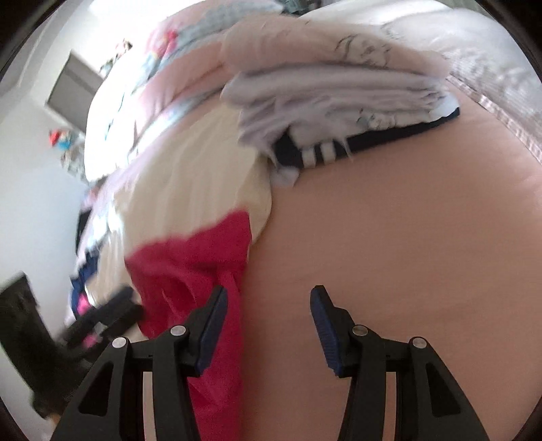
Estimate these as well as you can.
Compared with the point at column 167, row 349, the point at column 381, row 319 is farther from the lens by 1.8 inches.
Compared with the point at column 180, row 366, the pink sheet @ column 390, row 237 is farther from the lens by 2.6 inches.
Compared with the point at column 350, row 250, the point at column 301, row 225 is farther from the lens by 1.0 inches.
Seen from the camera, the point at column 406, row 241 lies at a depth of 4.7 inches.
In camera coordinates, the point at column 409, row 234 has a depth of 4.7 inches.
